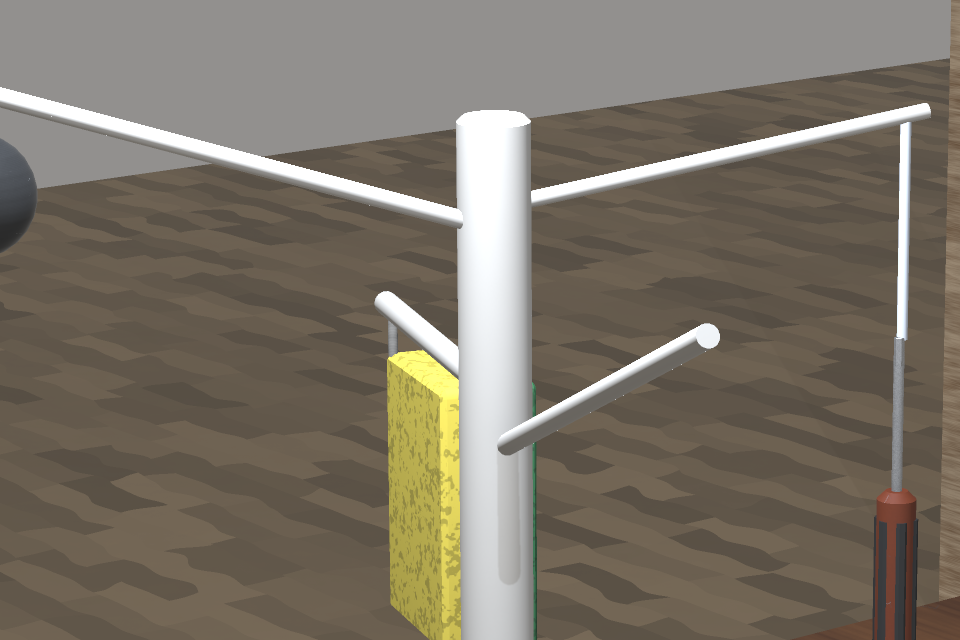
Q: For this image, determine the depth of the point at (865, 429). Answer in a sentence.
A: The point at (865, 429) appears at a camera distance of 4.31 m.
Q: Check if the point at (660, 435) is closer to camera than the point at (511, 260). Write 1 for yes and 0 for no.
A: 0
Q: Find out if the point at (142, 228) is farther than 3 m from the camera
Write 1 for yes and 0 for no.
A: 1
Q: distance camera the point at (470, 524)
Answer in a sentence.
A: The point at (470, 524) sits 1.26 m from the camera.
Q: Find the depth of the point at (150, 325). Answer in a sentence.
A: The distance between the camera and the point at (150, 325) comes out to 4.84 m.
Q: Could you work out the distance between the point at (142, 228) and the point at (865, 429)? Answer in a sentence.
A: The segment joining the point at (142, 228) and the point at (865, 429) has a length of 1.48 m.
